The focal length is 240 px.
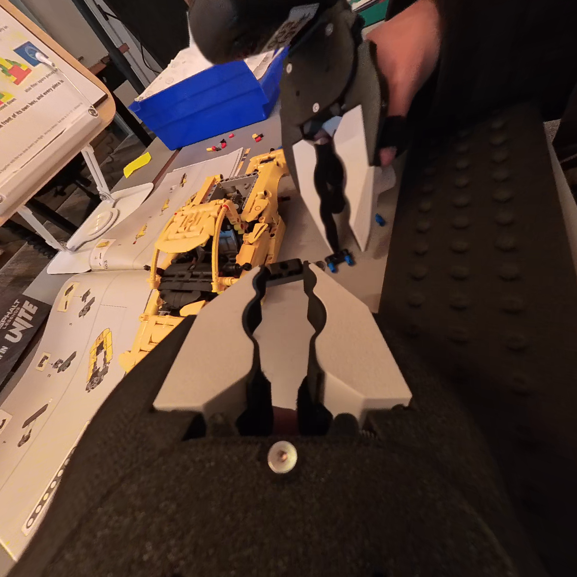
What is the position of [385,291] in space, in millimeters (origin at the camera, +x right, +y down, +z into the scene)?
(72, 2, 179)

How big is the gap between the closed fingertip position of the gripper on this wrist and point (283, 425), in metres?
0.111

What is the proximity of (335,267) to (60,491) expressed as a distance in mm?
206

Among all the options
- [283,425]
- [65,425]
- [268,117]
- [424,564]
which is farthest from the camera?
[268,117]

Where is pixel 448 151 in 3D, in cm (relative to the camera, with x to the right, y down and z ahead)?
(14.2, -12.2, 21.5)

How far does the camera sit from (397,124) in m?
0.174

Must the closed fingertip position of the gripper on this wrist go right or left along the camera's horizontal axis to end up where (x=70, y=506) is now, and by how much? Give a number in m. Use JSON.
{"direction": "left", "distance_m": 0.042}

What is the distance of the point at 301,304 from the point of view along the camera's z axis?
0.216 m

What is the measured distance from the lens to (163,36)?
1.038 m

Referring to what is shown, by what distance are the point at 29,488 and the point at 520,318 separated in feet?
1.299

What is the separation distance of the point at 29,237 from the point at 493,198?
83.58 inches

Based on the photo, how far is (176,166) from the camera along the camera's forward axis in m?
0.507

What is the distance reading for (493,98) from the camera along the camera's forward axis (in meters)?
0.218

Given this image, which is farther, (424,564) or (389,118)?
(389,118)

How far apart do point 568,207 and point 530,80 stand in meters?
0.124

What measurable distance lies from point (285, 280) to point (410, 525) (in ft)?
0.402

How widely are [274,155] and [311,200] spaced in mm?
194

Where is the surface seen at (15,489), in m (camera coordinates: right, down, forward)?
(-0.247, 0.182, 0.219)

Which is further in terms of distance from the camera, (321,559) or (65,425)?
(65,425)

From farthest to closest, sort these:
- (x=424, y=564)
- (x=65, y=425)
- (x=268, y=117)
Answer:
(x=268, y=117) → (x=65, y=425) → (x=424, y=564)

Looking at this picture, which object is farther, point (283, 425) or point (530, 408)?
point (283, 425)

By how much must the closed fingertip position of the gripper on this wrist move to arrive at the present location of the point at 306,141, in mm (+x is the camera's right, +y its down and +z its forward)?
(15, -109, 51)

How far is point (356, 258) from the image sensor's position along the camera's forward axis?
0.220 metres

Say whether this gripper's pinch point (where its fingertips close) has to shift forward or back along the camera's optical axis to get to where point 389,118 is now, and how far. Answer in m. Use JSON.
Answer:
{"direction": "forward", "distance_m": 0.021}

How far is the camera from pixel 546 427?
105 millimetres

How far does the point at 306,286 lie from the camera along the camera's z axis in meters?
0.130

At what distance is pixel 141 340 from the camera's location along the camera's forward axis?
21.2cm
